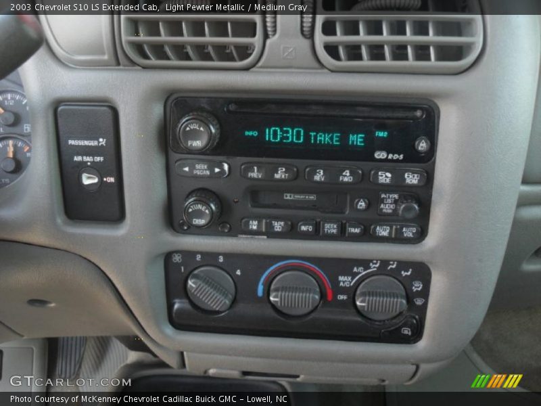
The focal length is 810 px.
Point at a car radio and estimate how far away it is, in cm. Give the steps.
Pixel: (301, 168)
Endpoints: (168, 162), (431, 172)
Size in the image = √((431 - 168)² + (172 - 162)²) = 263 px
Actual size ≈ 17.8 cm
Depth = focal length × actual size / size in the image = 810 × 17.8 / 263 = 54.8 cm
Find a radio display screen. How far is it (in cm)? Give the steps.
Pixel: (316, 130)
Endpoints: (172, 122), (434, 137)
Size in the image = √((434 - 172)² + (137 - 122)²) = 262 px
Actual size ≈ 17.5 cm
Depth = focal length × actual size / size in the image = 810 × 17.5 / 262 = 54.1 cm
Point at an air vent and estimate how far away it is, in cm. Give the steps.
Pixel: (193, 40)
Endpoints: (122, 38), (263, 42)
Size in the image = √((263 - 122)² + (42 - 38)²) = 141 px
Actual size ≈ 9.2 cm
Depth = focal length × actual size / size in the image = 810 × 9.2 / 141 = 52.9 cm
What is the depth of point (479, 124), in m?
0.519
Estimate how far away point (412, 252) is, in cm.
56.1
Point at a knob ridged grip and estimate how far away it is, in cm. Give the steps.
Pixel: (295, 293)
Endpoints: (269, 289), (320, 298)
Size in the image = √((320 - 269)² + (298 - 289)²) = 52 px
Actual size ≈ 3.8 cm
Depth = focal length × actual size / size in the image = 810 × 3.8 / 52 = 59.2 cm
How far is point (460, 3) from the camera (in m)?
0.529
